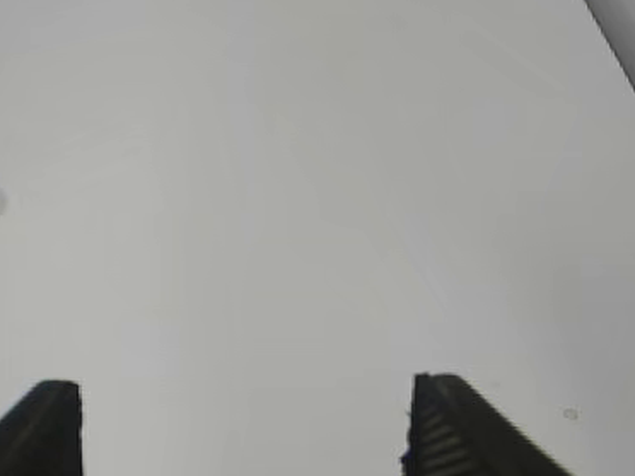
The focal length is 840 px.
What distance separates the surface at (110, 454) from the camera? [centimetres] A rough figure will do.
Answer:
The camera is 36 cm from the surface at (110, 454).
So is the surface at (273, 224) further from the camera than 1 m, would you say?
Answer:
no
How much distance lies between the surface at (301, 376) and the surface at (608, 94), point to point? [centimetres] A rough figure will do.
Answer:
About 28 cm, straight-line.
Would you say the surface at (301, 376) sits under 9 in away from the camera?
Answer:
no
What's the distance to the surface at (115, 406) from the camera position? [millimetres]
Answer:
Roughly 371 mm from the viewpoint.
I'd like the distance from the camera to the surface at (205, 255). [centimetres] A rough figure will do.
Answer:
Roughly 43 cm from the viewpoint.
